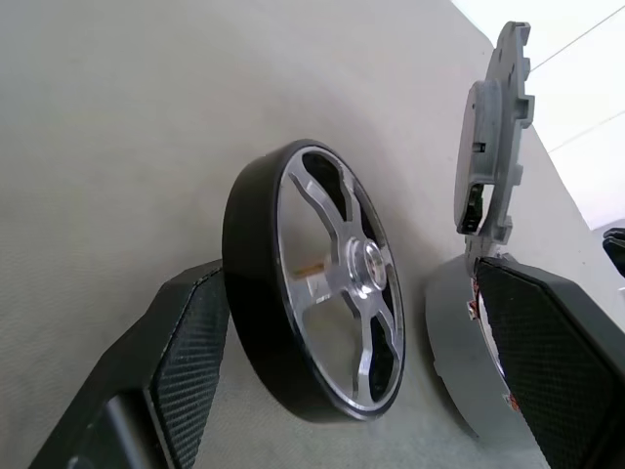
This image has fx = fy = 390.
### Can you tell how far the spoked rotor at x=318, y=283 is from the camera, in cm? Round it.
approximately 10cm

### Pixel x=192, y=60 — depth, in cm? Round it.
approximately 15cm

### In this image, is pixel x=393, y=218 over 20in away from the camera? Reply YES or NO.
NO

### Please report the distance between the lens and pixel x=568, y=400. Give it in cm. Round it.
approximately 6cm

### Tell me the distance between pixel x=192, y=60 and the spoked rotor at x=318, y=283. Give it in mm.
approximately 111mm

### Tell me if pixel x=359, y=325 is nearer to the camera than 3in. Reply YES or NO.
NO

